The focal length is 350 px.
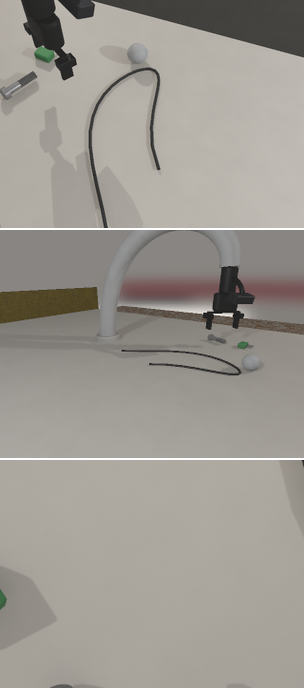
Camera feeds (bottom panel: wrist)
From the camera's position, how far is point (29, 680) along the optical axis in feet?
0.555

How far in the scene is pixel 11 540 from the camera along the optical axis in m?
0.154

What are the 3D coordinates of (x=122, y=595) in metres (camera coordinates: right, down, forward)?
(-0.014, 0.010, 0.162)

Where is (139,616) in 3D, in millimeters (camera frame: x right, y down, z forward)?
(-6, 20, 164)

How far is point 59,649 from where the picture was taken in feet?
0.545

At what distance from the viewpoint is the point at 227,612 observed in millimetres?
166

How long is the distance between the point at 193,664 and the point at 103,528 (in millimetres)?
77

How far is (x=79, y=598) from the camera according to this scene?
0.161 metres

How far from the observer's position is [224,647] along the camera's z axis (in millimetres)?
170

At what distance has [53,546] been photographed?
0.155 meters

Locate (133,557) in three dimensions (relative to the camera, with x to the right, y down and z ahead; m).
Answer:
(-0.008, -0.007, 0.158)

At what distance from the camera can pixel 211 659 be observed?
0.171 metres

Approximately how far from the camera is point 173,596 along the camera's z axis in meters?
0.163
